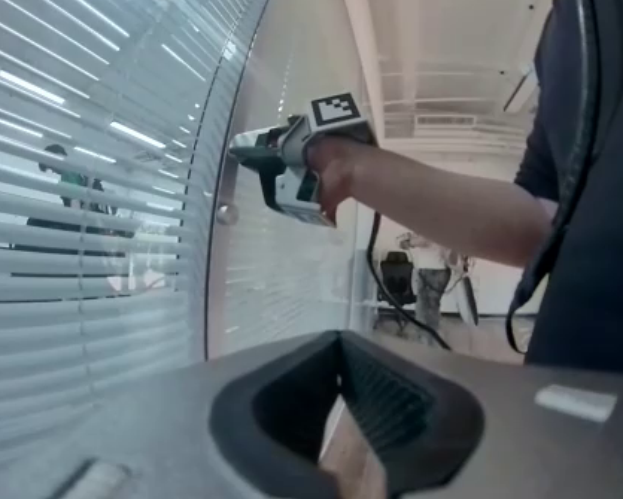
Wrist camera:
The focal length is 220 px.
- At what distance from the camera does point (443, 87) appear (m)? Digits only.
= 2.34
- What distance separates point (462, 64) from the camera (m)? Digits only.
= 1.88
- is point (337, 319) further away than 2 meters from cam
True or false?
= False.
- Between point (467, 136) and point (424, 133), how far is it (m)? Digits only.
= 0.69
